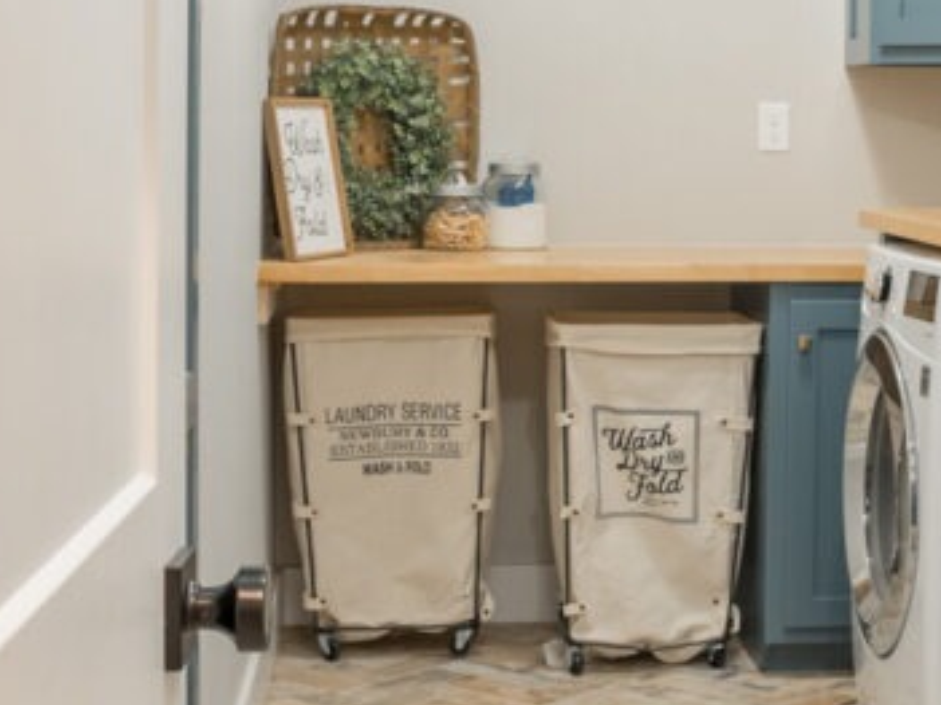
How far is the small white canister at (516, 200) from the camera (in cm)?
425.0
